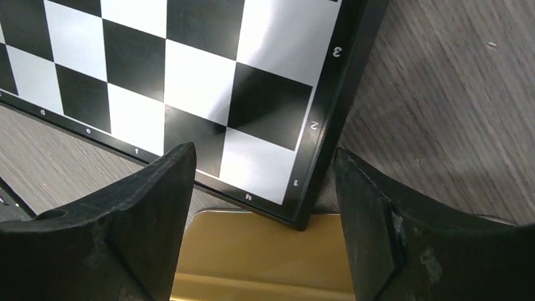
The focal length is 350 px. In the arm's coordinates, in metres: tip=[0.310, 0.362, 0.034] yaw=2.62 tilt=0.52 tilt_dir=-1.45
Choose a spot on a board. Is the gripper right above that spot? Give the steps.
Board: pixel (162, 34)
Spot straight below the gripper: (269, 142)
Gap right in the image ≈ -0.049 m
Gap up in the image ≈ 0.046 m
Image right, in the arm's axes = (cos(yaw), sin(yaw)) = (cos(2.62), sin(2.62)) = (-0.867, 0.498)
Image up, in the arm's axes = (-sin(yaw), cos(yaw)) = (-0.498, -0.867)
Move = gap right × image right + gap up × image up = -0.049 × (-0.867, 0.498) + 0.046 × (-0.498, -0.867) = (0.020, -0.064) m
Target = tip + move = (0.310, 0.362) + (0.020, -0.064) = (0.330, 0.298) m
Distance to move = √(0.020² + (-0.064)²) = 0.067 m
Lined up (within 0.02 m)? 0.067 ≥ 0.02, so no
